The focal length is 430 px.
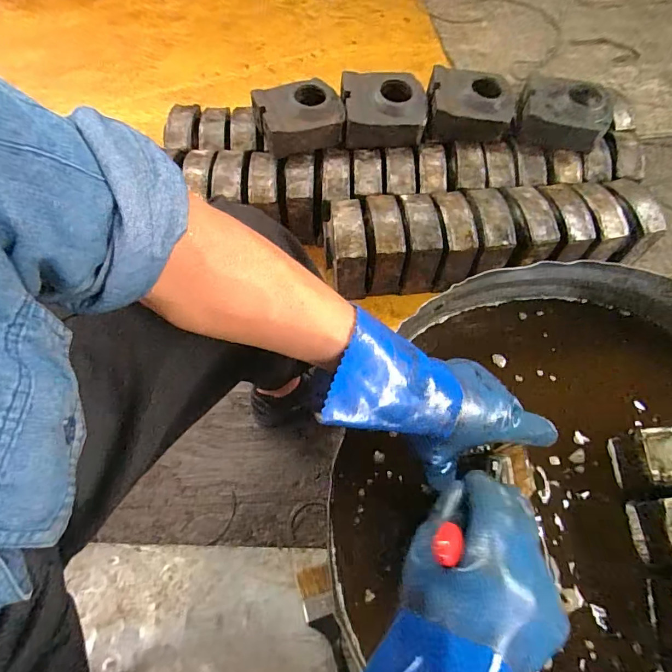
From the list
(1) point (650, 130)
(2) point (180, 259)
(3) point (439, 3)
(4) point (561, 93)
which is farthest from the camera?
(3) point (439, 3)

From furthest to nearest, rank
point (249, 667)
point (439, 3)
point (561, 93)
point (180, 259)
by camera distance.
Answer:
point (439, 3) > point (561, 93) > point (249, 667) > point (180, 259)

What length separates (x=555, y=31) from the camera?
5.063 feet

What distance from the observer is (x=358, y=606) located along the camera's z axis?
0.45 m

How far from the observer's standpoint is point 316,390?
0.78m

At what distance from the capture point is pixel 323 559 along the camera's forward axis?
0.73m

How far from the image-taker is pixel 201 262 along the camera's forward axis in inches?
12.10

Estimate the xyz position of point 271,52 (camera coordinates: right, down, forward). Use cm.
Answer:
(-23.4, -102.0, 154.3)

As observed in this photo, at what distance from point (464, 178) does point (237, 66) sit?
982mm

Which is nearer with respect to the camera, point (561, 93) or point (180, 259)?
point (180, 259)

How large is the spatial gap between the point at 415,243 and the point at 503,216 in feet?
0.64

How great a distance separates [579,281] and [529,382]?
0.15 meters

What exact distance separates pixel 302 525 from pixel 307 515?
0.062 feet

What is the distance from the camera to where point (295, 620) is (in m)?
0.69

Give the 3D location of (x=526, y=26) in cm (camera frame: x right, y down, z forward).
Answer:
(69.1, -112.1, 155.2)

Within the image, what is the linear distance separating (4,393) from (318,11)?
6.354 feet

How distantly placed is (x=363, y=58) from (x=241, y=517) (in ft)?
5.08

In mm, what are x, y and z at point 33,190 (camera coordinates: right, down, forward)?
(-157, -76, 222)

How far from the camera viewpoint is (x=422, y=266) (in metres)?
0.92

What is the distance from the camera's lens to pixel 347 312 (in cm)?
35.2

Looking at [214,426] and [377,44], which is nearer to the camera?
[214,426]

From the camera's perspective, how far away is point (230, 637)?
2.246 feet

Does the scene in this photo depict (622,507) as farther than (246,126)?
No
